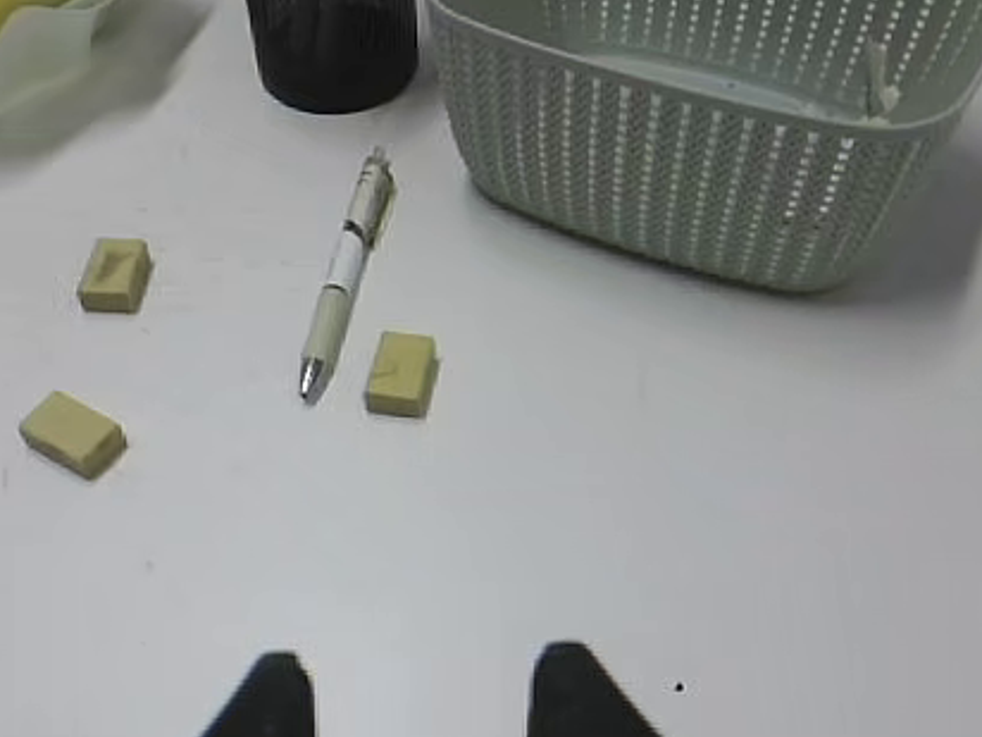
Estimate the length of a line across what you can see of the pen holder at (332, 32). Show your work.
Physical span ~ 7.1 cm
Edge pixels: (256, 42), (415, 42)
Span in pixels = 415 - 256 = 159 px
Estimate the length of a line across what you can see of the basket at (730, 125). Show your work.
Physical span ~ 18.2 cm
Edge pixels: (454, 131), (952, 131)
Span in pixels = 952 - 454 = 498 px
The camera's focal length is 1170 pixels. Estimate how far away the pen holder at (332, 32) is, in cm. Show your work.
Distance = focal length * physical span / span in pixels = 1170 * 7.1 / 159 = 52.2 cm
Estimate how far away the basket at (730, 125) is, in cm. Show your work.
Distance = focal length * physical span / span in pixels = 1170 * 18.2 / 498 = 42.8 cm
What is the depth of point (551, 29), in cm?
53.8
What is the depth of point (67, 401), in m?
0.422
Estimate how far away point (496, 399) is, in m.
0.428
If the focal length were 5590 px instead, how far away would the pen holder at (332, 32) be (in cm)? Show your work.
Distance = focal length * physical span / span in pixels = 5590 * 7.1 / 159 = 249.6 cm
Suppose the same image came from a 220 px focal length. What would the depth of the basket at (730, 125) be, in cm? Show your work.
Distance = focal length * physical span / span in pixels = 220 * 18.2 / 498 = 8.0 cm
